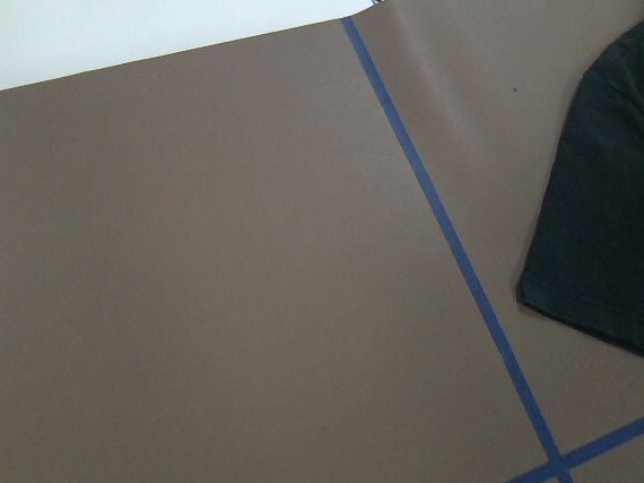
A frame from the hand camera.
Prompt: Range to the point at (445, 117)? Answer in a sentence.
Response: The camera sees the point at (445, 117) at a depth of 18.0 in.

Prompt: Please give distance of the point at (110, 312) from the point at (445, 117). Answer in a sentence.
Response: The direct distance between the point at (110, 312) and the point at (445, 117) works out to 12.3 in.

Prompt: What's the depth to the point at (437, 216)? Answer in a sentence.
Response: The depth of the point at (437, 216) is 16.6 in.

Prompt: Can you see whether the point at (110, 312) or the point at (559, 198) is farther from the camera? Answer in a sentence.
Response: As for the point at (110, 312) and the point at (559, 198), the farther away is the point at (559, 198).

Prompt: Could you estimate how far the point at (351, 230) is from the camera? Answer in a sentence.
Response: Measured from the camera, the point at (351, 230) is 16.0 in away.

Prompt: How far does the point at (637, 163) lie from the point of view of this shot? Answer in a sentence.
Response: The point at (637, 163) is at a depth of 18.2 in.

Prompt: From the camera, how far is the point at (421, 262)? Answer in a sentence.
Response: The point at (421, 262) lies at roughly 16.0 in from the camera.

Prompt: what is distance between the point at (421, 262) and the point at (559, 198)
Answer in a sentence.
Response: The distance of the point at (421, 262) from the point at (559, 198) is about 5.4 in.

